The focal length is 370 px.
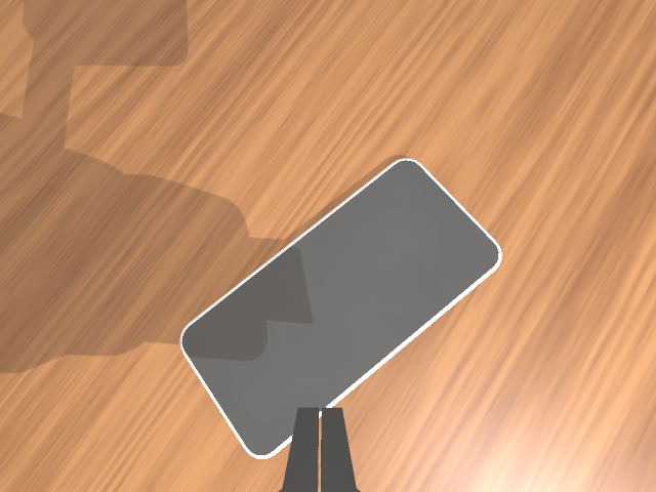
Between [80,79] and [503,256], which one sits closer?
[503,256]

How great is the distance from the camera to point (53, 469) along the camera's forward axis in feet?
0.61

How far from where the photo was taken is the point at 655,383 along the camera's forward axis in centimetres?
17.0

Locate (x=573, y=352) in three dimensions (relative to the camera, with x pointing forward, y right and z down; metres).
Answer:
(0.176, 0.118, 0.051)

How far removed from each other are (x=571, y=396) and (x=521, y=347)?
0.097 feet

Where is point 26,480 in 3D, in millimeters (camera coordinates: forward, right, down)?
(185, -153, 118)

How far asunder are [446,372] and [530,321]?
0.161ft

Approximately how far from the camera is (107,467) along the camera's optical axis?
18.3 cm

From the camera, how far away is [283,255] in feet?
0.63

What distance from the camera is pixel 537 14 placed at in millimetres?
220

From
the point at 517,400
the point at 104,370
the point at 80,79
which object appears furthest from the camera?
the point at 80,79

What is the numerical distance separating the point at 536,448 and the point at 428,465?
0.163ft

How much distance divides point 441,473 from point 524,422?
4.5cm

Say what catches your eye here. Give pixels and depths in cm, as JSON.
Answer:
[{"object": "phone", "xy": [336, 303], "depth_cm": 18.3}]

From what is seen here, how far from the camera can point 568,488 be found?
163 millimetres

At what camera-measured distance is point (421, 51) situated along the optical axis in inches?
8.71

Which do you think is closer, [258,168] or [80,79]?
[258,168]

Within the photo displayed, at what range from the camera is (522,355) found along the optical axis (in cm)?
17.8
